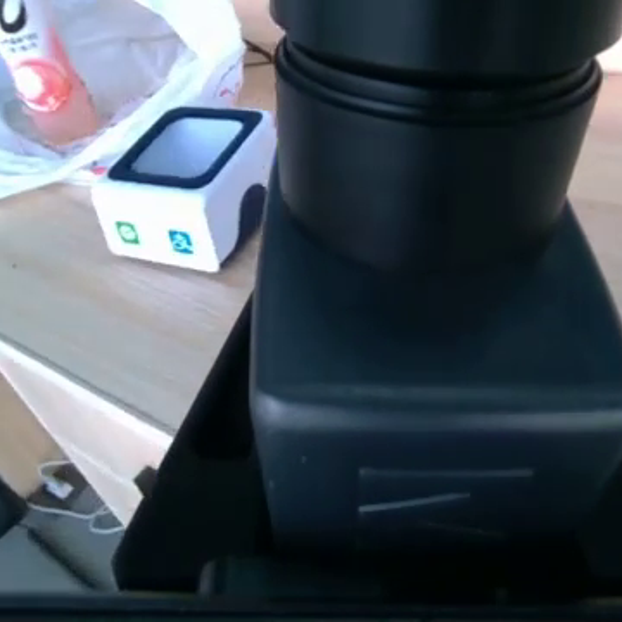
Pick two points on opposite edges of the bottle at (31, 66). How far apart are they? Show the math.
Real span ~ 5.6 cm
Opposite edges: (13, 76), (63, 49)
Apparent span = sqrt((63 - 13)**2 + (76 - 49)**2) = 57 px
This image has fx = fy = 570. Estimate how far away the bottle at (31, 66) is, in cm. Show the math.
Depth = focal length * real span / apparent span = 570 * 5.6 / 57 = 56.0 cm
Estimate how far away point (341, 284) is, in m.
0.064
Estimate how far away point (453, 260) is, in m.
0.063
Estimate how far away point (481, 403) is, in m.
0.055
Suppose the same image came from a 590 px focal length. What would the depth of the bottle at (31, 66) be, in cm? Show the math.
Depth = focal length * real span / apparent span = 590 * 5.6 / 57 = 58.0 cm
